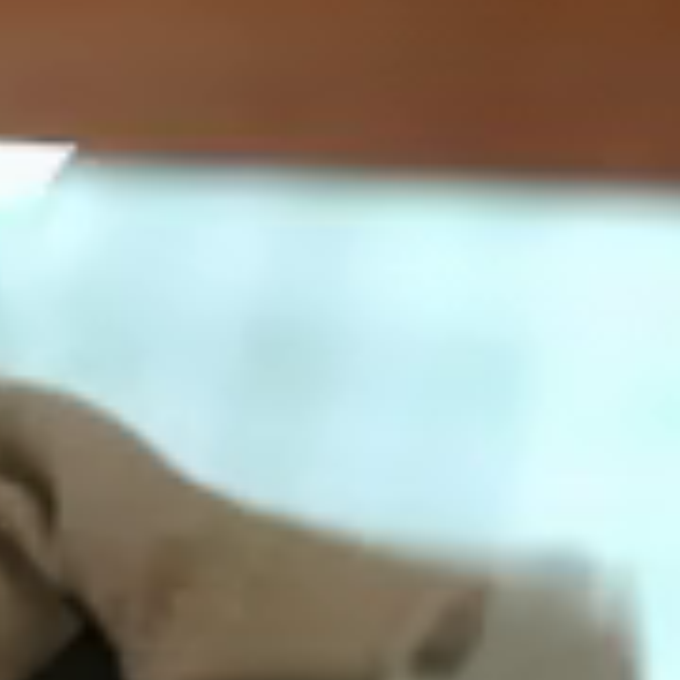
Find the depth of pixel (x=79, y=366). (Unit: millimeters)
About 693 millimeters

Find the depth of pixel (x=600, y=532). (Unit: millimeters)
About 624 millimeters

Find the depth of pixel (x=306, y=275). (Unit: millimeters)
About 692 millimeters

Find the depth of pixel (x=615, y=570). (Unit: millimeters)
About 618 millimeters

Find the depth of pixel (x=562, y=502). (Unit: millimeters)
About 631 millimeters

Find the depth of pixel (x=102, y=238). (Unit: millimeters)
About 720 millimeters

